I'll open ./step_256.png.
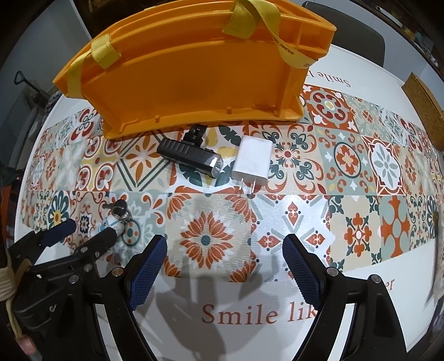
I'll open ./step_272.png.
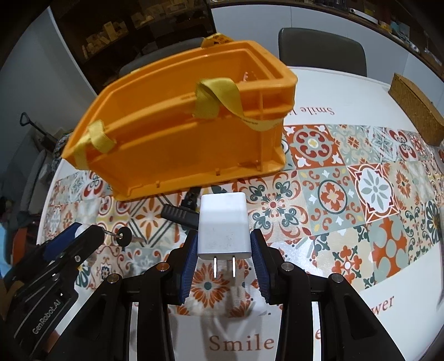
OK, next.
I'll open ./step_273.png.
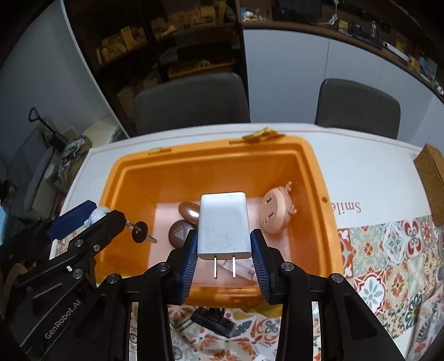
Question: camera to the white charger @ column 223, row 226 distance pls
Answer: Roughly 112 mm.

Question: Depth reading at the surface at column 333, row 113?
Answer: Roughly 386 mm.

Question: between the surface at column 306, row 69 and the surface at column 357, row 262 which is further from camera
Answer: The surface at column 306, row 69.

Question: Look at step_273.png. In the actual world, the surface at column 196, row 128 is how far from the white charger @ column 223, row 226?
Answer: Roughly 416 mm.

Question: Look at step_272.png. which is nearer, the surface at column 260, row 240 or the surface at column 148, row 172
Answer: The surface at column 260, row 240.

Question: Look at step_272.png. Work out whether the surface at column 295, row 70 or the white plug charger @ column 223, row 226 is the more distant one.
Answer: The surface at column 295, row 70.

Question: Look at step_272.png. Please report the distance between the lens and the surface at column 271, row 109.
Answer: Roughly 144 mm.

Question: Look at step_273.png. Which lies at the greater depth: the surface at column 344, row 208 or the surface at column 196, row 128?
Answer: The surface at column 196, row 128.

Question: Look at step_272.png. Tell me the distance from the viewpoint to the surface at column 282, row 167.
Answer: Roughly 231 mm.

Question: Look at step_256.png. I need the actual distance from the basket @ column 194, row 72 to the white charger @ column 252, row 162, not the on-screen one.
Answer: Roughly 110 mm.

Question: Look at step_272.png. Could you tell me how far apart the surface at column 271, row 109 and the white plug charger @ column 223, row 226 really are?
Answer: Roughly 115 mm.

